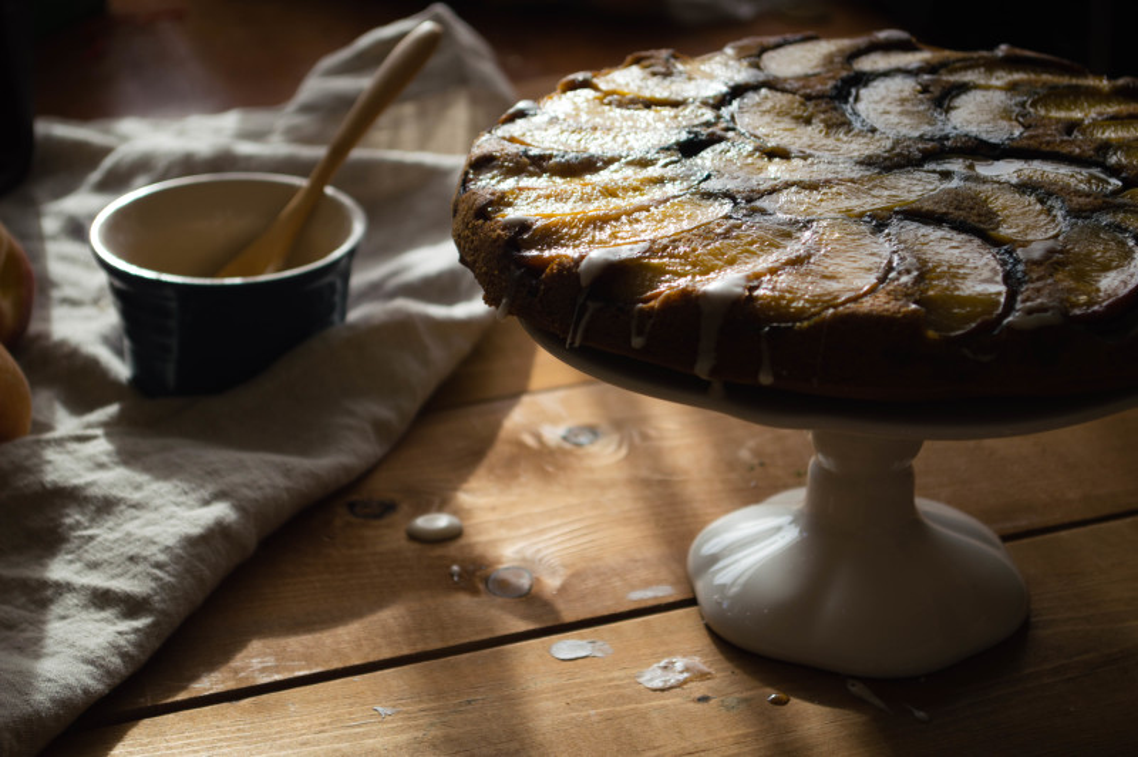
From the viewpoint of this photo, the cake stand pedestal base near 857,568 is 0.520 meters away.
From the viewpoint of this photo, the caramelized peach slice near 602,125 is 0.511 meters away.
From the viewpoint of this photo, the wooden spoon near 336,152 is 0.653 meters away.
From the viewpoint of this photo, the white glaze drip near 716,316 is 0.429 meters away.
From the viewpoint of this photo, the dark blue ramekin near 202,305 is 0.602 meters away.
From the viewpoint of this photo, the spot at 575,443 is 0.627 meters away.
